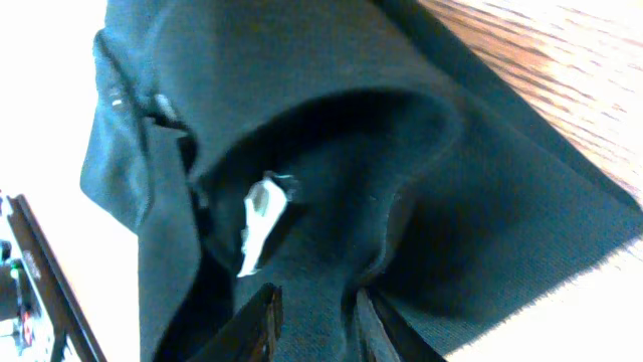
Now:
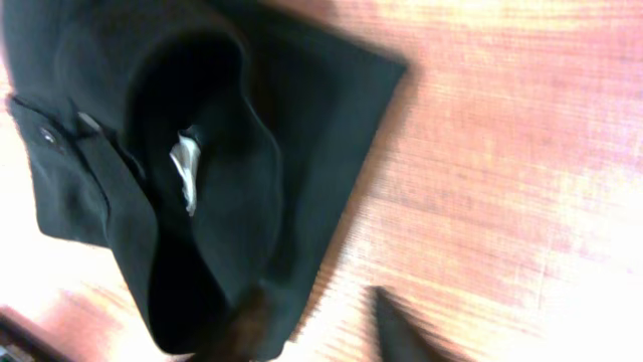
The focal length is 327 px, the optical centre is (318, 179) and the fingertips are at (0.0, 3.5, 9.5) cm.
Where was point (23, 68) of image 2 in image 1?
[120, 8]
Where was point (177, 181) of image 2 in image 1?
[241, 220]
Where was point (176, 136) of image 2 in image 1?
[261, 174]
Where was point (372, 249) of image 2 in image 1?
out of view
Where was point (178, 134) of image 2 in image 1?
[264, 173]
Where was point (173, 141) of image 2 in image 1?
[254, 178]
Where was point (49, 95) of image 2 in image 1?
[136, 55]
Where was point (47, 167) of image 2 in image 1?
[108, 125]
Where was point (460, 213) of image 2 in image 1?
out of view
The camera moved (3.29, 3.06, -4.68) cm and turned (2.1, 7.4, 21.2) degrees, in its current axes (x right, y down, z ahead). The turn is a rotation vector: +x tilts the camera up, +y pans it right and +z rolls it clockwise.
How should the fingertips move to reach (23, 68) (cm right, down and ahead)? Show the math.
Match in image 1: (120, 8)
Lens distortion: small
Corrected for the turn = (120, 8) rotated by (-2.1, -7.4, -21.2) degrees = (8, 104)
Parallax in y = 104 − 68 = 36 px
Pixels from centre = 104 − 179 = -75 px
Depth = (focal length × move down − pixels from centre × move ahead) / parallax = (327 × 3.06 − (-75) × (-4.68)) / 36 = (1000.62 − 351) / 36 = 649.62 / 36 = 18.0 cm
Right of the camera ≈ -16.4 cm
Down from the camera ≈ -6.2 cm
Offset = (right, down, depth) − fingertips = (-16.4, -6.2, 18.0) − (0.0, 3.5, 9.5) = (-16.4, -9.7, 8.5) cm
Is that point where the fingertips would close? no
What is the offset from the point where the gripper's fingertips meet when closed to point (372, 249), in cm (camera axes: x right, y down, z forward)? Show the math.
Match in image 1: out of view, so can't triangulate
Depth ≈ 17.3 cm
Right of the camera = (x − centre x) × depth / focal length = (372 − 318) × 17.3 / 327 = 2.9 cm
Down from the camera = (y − centre y) × depth / focal length = (249 − 179) × 17.3 / 327 = 3.7 cm
Offset = (right, down, depth) − fingertips = (2.9, 3.7, 17.3) − (0.0, 3.5, 9.5) = (2.9, 0.2, 7.8) cm
Is that point where the fingertips would close? no
